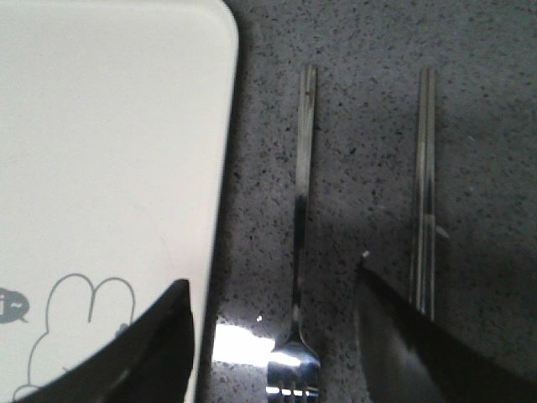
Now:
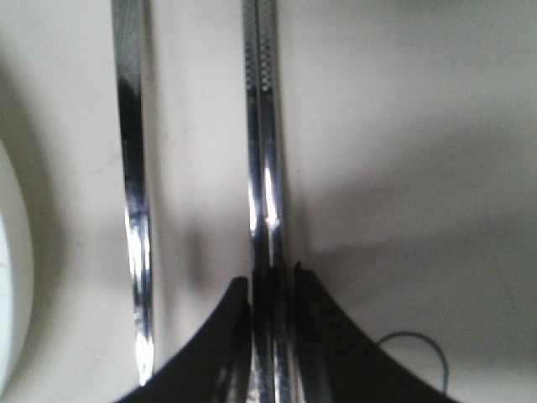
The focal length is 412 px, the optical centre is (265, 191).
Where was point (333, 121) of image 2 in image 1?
[94, 157]
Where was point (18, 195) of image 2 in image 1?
out of view
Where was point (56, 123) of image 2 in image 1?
out of view
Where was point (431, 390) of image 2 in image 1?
on the gripper
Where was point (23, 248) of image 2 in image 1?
out of view
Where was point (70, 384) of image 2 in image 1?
out of view
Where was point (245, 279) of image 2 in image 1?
on the gripper
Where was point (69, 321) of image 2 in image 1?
out of view
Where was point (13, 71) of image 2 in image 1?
out of view
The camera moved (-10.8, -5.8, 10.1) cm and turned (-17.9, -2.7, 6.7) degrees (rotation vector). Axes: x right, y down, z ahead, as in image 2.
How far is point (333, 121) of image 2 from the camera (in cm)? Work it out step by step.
Match in image 1: (94, 157)
Lens distortion: small
With the camera's turn undone = (94, 157) rotated by (17.9, 2.7, -6.7) degrees = (95, 43)
Shift in x = 95 - 333 = -238 px
Pixels from centre = 95 - 265 = -170 px
Depth = (focal length * move right - pixels from centre * move ahead) / shift = (412 * (-10.8) - (-170) * 10.1) / (-238) = (-4449.6 - (-1717)) / (-238) = -2732.6 / (-238) = 11.5 cm
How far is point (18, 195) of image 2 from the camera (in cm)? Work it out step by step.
Match in image 1: out of view, so can't triangulate
Depth ~ 12.4 cm
